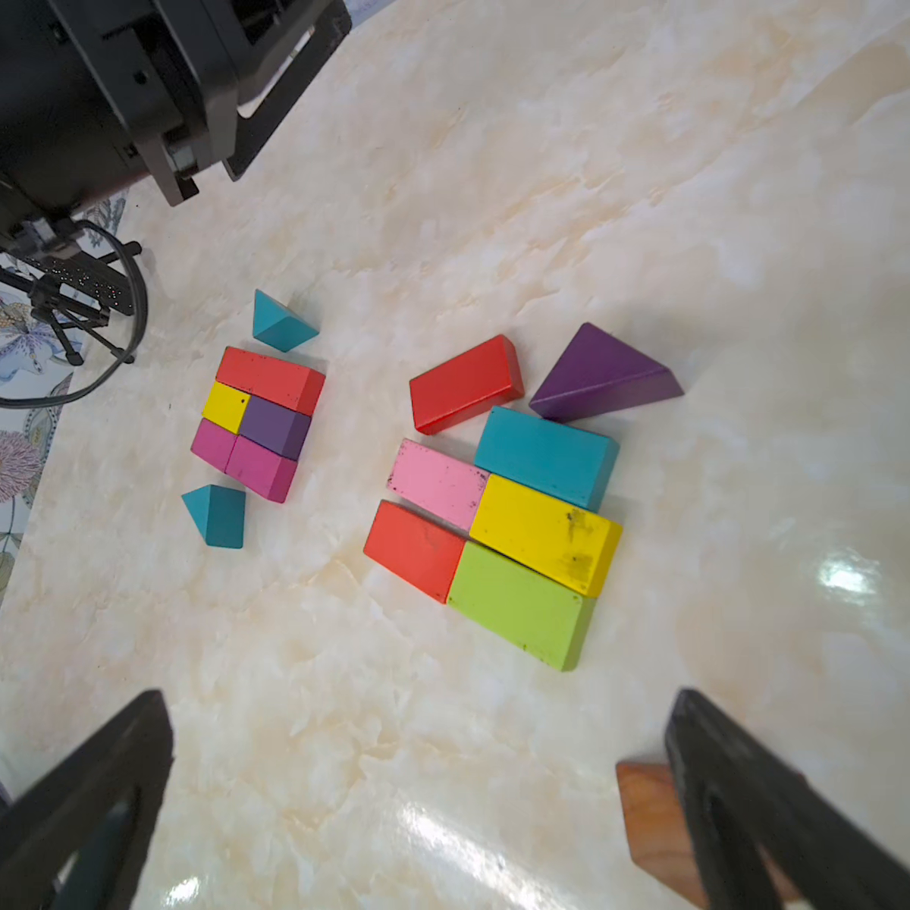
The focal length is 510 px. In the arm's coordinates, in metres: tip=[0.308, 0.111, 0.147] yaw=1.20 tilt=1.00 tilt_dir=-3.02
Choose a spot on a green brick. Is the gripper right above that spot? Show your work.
Green brick: pixel (527, 608)
Where the gripper would land: (629, 688)
Gap right in the image ≈ -0.035 m
Gap up in the image ≈ 0.028 m
Image right, in the arm's axes = (cos(yaw), sin(yaw)) = (cos(1.20), sin(1.20)) = (0.362, 0.932)
Image up, in the arm's axes = (-sin(yaw), cos(yaw)) = (-0.932, 0.362)
Move = gap right × image right + gap up × image up = -0.035 × (0.362, 0.932) + 0.028 × (-0.932, 0.362) = (-0.039, -0.022) m
New position = tip + move = (0.308, 0.111) + (-0.039, -0.022) = (0.269, 0.089) m
Distance to move = √((-0.039)² + (-0.022)²) = 0.045 m
Lined up (within 0.02 m)? 0.045 ≥ 0.02, so no
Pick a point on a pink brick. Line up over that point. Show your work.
Pink brick: pixel (431, 478)
Where the gripper would land: (629, 688)
Gap right in the image ≈ -0.083 m
Gap up in the image ≈ 0.090 m
Image right, in the arm's axes = (cos(yaw), sin(yaw)) = (cos(1.20), sin(1.20)) = (0.362, 0.932)
Image up, in the arm's axes = (-sin(yaw), cos(yaw)) = (-0.932, 0.362)
Move = gap right × image right + gap up × image up = -0.083 × (0.362, 0.932) + 0.090 × (-0.932, 0.362) = (-0.114, -0.045) m
New position = tip + move = (0.308, 0.111) + (-0.114, -0.045) = (0.194, 0.066) m
Distance to move = √((-0.114)² + (-0.045)²) = 0.123 m
Lined up before moving (within 0.02 m)? 0.123 ≥ 0.02, so no
